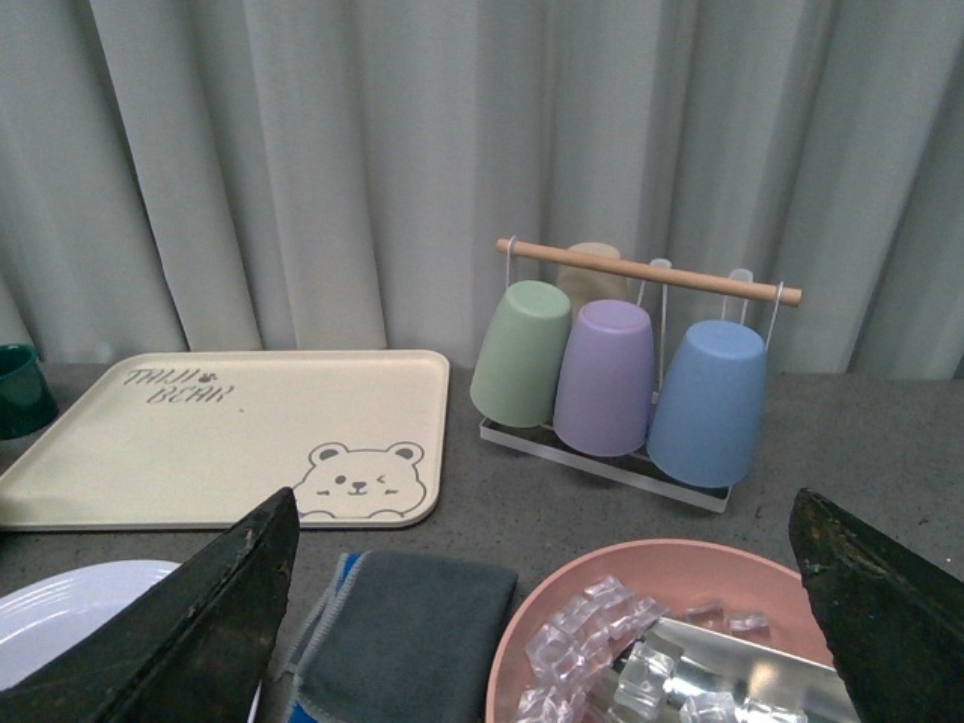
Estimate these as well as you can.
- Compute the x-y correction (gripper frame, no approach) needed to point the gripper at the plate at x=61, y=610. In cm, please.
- 29.3 cm left, 27.3 cm down
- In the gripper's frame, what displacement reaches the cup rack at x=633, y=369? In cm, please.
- 9.9 cm right, 14.7 cm down, 29.9 cm forward
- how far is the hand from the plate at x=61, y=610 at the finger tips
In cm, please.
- approx. 44.3 cm
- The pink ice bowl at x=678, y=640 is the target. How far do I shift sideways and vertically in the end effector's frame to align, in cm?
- 8.8 cm right, 19.4 cm down
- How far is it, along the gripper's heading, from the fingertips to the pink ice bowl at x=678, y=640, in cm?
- approx. 11.2 cm
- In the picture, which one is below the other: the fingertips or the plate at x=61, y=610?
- the plate at x=61, y=610
